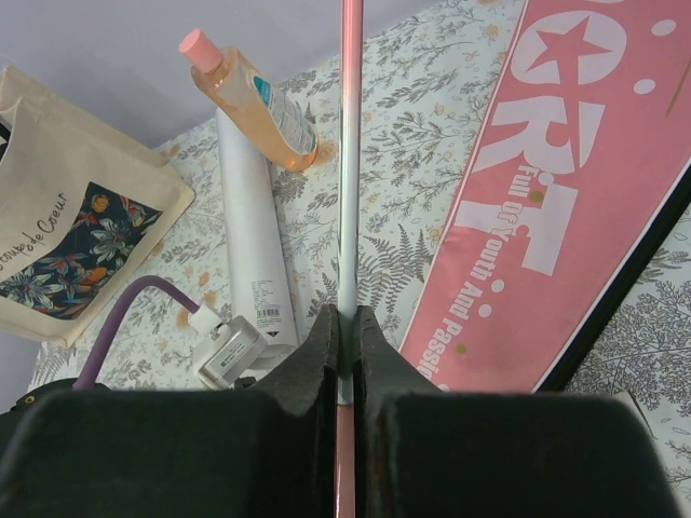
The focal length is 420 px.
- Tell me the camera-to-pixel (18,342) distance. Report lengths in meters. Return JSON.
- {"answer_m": 0.757}
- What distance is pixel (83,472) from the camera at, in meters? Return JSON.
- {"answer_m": 0.030}
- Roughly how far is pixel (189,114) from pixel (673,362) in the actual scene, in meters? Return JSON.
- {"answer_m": 0.763}
